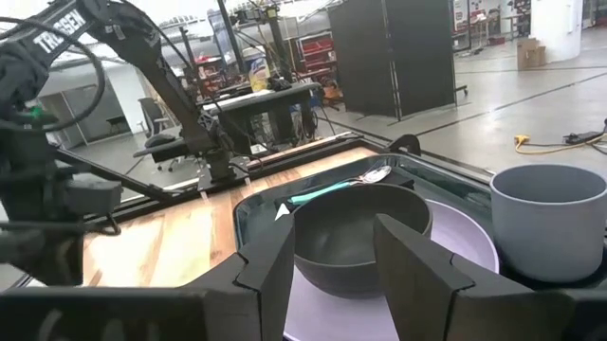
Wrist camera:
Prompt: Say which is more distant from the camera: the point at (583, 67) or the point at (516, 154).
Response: the point at (583, 67)

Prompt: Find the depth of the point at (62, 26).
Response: Its depth is about 0.40 m.

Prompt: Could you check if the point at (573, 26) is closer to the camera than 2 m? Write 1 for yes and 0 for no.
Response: 0

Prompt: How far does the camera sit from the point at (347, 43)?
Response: Looks like 4.15 m.

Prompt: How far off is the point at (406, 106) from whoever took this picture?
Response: Roughly 3.89 m.

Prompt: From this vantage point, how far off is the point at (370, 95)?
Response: Somewhere near 4.18 m.

